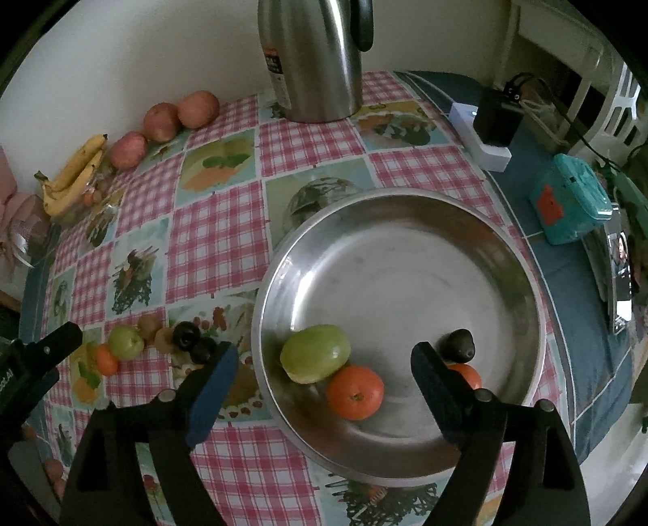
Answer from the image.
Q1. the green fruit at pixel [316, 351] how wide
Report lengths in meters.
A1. Roughly 0.048 meters.

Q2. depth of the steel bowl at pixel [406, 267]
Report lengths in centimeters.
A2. Roughly 20.4 centimeters.

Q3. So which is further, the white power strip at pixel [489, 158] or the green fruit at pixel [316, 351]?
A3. The white power strip.

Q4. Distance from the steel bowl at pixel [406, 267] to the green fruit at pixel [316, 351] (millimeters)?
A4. Roughly 105 millimeters.

